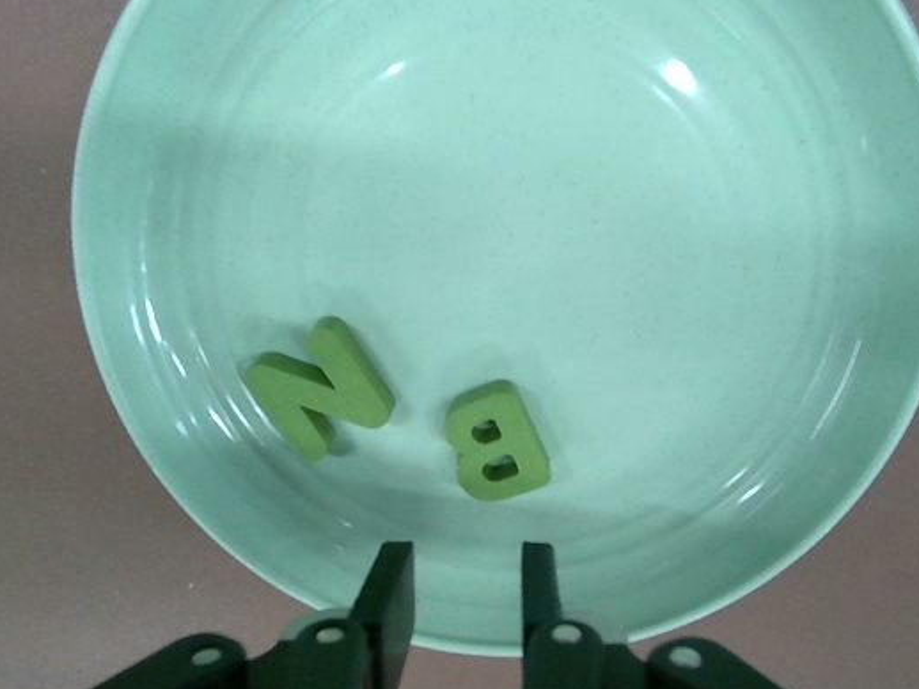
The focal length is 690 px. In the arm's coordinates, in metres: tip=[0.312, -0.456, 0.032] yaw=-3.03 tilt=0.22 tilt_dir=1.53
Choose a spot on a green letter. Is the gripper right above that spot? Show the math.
Green letter: at (504, 460)
Where the gripper would land: (475, 526)
Offset right in the image ≈ 0.008 m
Offset up in the image ≈ 0.021 m
Image right, in the arm's axes = (cos(yaw), sin(yaw)) = (cos(-3.03), sin(-3.03)) = (-0.994, -0.111)
Image up, in the arm's axes = (-sin(yaw), cos(yaw)) = (0.111, -0.994)
Move = offset right * image right + offset up * image up = 0.008 * (-0.994, -0.111) + 0.021 * (0.111, -0.994) = (-0.006, -0.022) m
Goal = tip + move = (0.312, -0.456) + (-0.006, -0.022) = (0.306, -0.478) m
Length of the move = sqrt((-0.006)^2 + (-0.022)^2) = 0.023 m
Lined up (within 0.02 m)? 0.023 >= 0.02, so no
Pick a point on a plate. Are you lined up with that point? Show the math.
Plate: at (618, 171)
Where the gripper would land: (475, 526)
Offset right in the image ≈ 0.038 m
Offset up in the image ≈ 0.098 m
Image right, in the arm's axes = (cos(yaw), sin(yaw)) = (cos(-3.03), sin(-3.03)) = (-0.994, -0.111)
Image up, in the arm's axes = (-sin(yaw), cos(yaw)) = (0.111, -0.994)
Move = offset right * image right + offset up * image up = 0.038 * (-0.994, -0.111) + 0.098 * (0.111, -0.994) = (-0.027, -0.102) m
Goal = tip + move = (0.312, -0.456) + (-0.027, -0.102) = (0.285, -0.558) m
Length of the move = sqrt((-0.027)^2 + (-0.102)^2) = 0.106 m
Lined up (within 0.02 m)? 0.106 >= 0.02, so no
